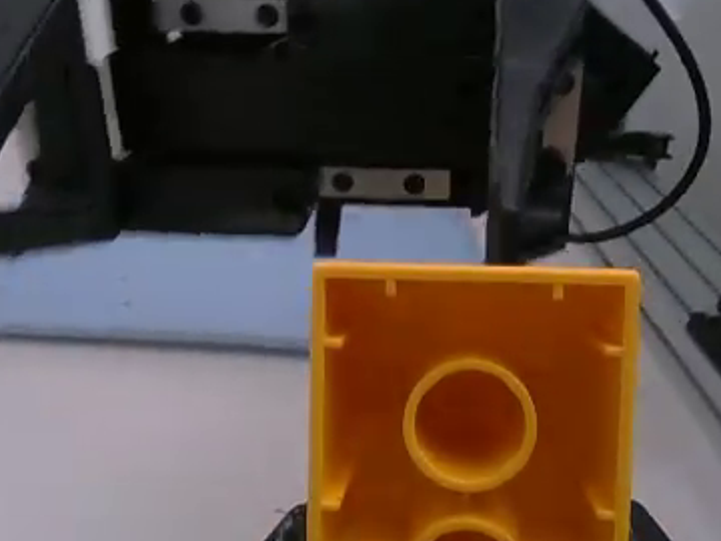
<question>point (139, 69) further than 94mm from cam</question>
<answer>Yes</answer>
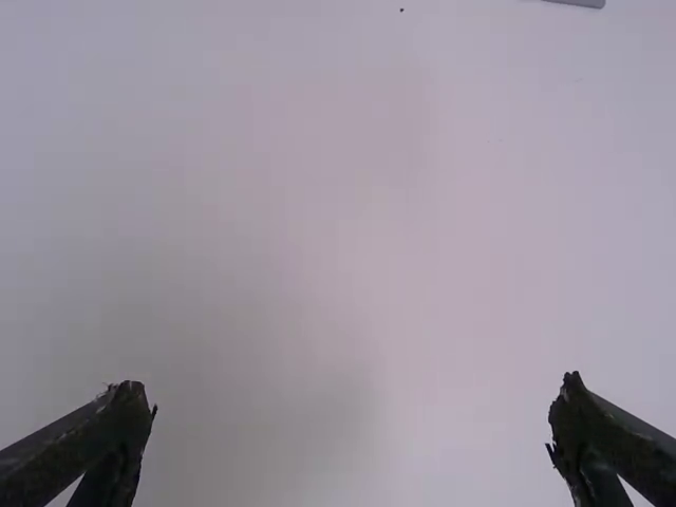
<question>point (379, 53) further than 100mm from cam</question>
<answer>Yes</answer>
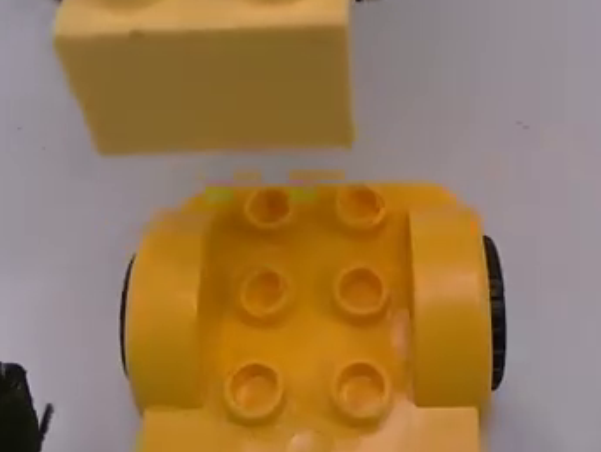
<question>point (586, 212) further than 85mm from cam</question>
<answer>Yes</answer>
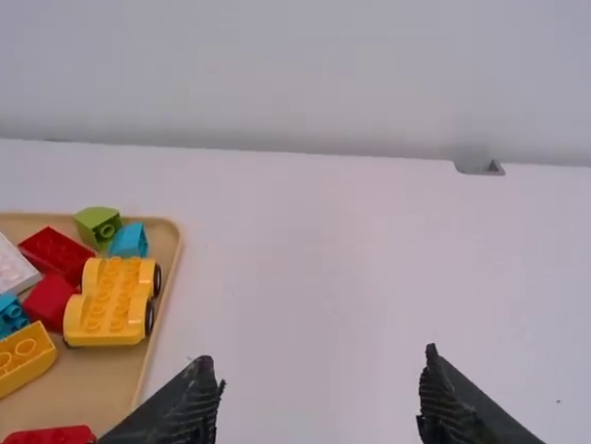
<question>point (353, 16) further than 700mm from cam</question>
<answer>No</answer>
